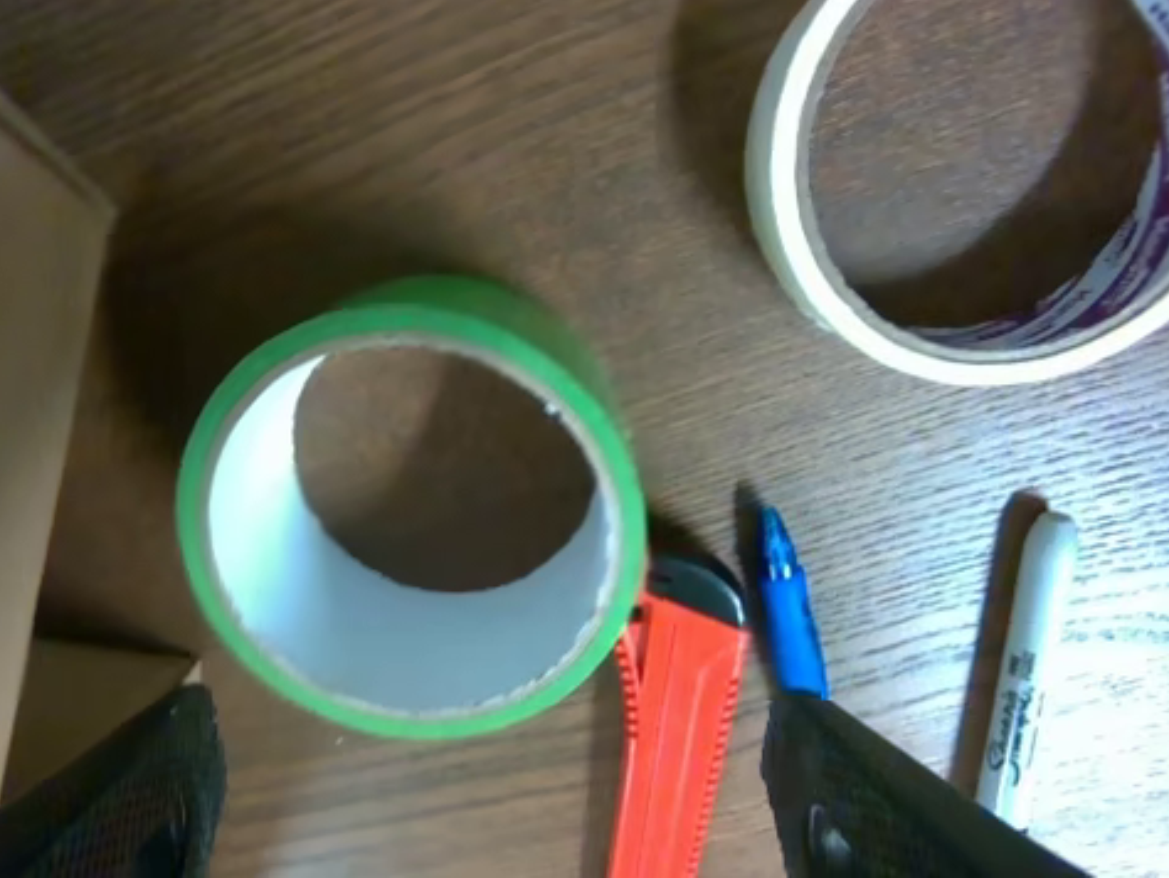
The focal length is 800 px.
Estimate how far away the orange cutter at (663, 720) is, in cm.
20.4
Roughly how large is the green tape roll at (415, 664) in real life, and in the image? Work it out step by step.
Actual size: about 9.0 cm
Edges: (207, 620), (616, 423)
Size in pixels = sqrt((616 - 207)^2 + (620 - 423)^2) = 454 px
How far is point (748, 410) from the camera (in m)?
0.190
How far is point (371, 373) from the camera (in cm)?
19.5
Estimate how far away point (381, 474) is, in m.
0.203
